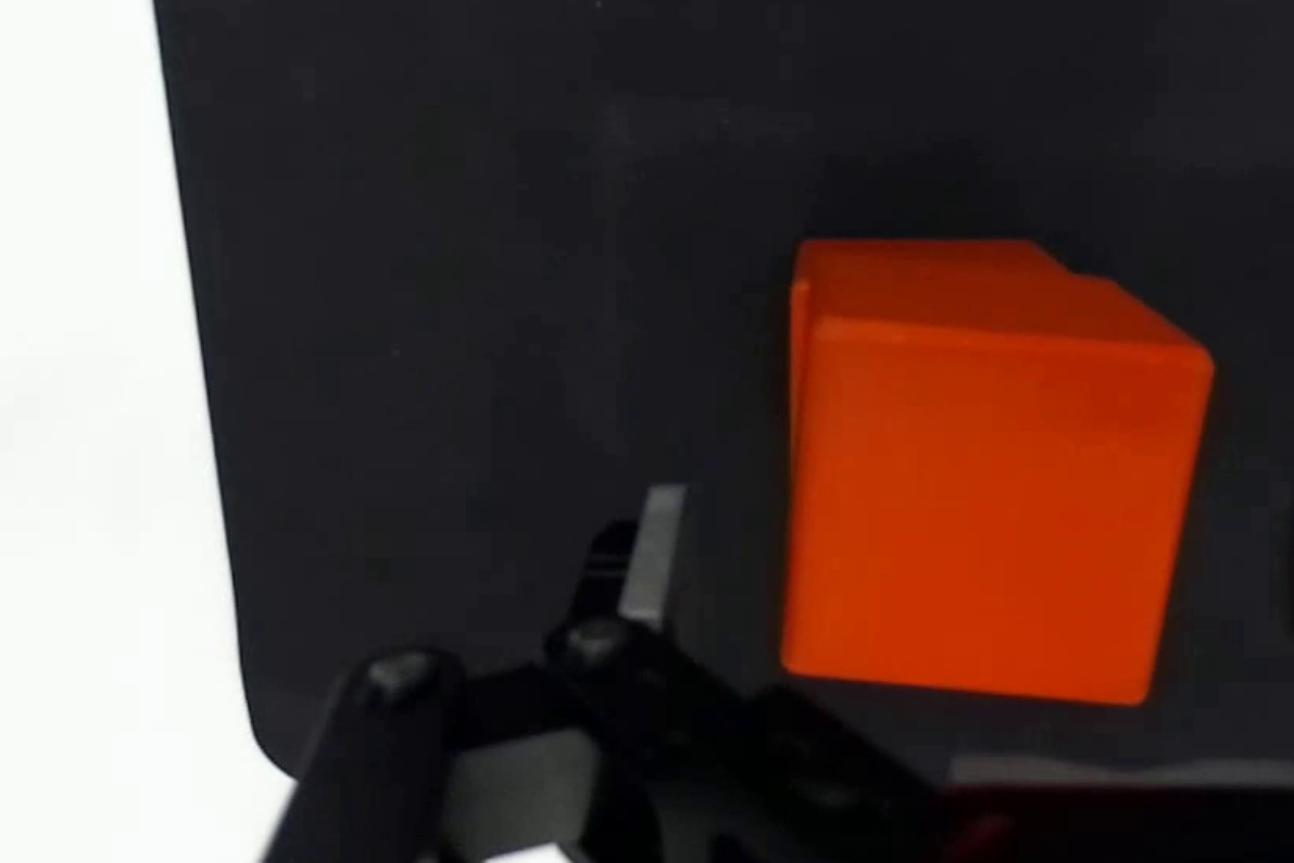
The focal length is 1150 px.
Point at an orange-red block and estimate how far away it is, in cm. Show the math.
Pixel: (998, 383)
Edge pixels: (790, 449), (1189, 482)
Size in pixels = √((1189 - 790)² + (482 - 449)²) = 400 px
Real size ≈ 5.2 cm
Distance from the camera = focal length · real size / size in pixels = 1150 · 5.2 / 400 = 14.9 cm
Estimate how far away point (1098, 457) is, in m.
0.149
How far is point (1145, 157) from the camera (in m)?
0.245
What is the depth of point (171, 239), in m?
0.263
